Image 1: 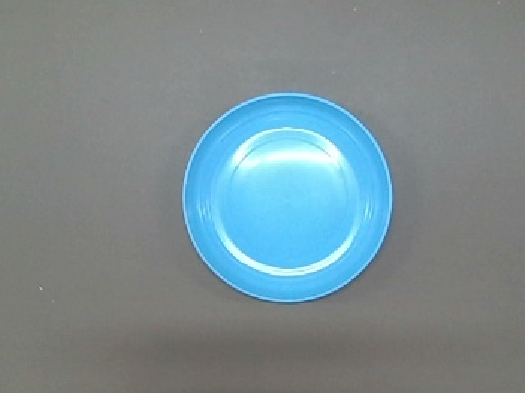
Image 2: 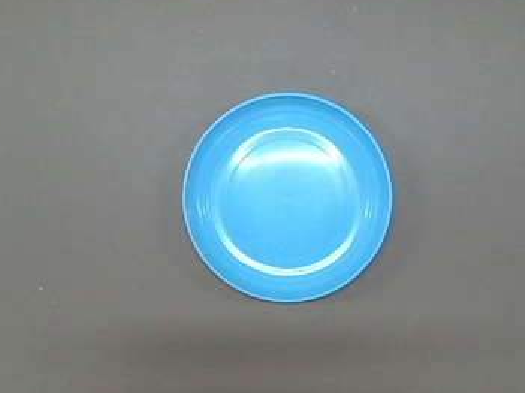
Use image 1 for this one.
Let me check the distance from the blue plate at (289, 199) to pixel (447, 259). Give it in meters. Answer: I'd say 0.17m.
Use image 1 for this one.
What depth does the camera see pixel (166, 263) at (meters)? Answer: Depth: 0.58m.
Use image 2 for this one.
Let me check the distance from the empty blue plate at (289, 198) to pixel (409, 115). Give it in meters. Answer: They're about 0.14m apart.
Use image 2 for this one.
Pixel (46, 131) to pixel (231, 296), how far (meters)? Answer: Approximately 0.25m.
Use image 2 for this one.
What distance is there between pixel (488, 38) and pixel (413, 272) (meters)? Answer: Just about 0.24m.
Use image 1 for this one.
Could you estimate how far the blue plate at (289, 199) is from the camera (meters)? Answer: 0.56m, roughly.
